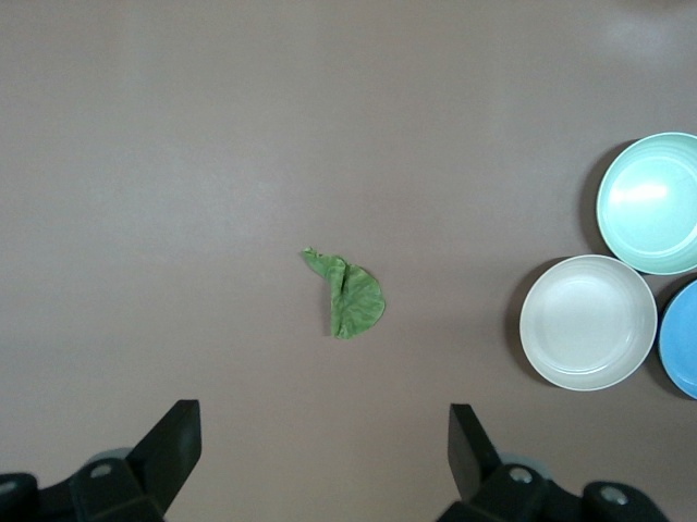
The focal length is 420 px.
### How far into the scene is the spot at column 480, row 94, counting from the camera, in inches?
23.5 in

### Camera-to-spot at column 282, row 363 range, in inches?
24.7 in

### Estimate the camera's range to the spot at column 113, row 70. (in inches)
23.3 in

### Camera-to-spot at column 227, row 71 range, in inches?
23.3 in

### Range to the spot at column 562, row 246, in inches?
24.2 in

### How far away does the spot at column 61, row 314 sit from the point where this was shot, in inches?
24.4 in

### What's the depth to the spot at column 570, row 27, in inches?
23.2 in

